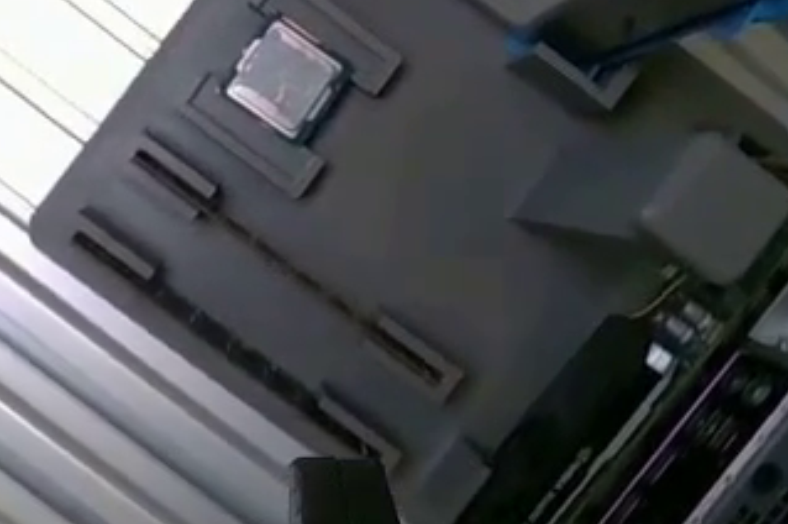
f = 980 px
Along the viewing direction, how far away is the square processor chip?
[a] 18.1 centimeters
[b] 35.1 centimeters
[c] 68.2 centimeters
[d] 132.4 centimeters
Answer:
b
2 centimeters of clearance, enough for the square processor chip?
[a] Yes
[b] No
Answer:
b
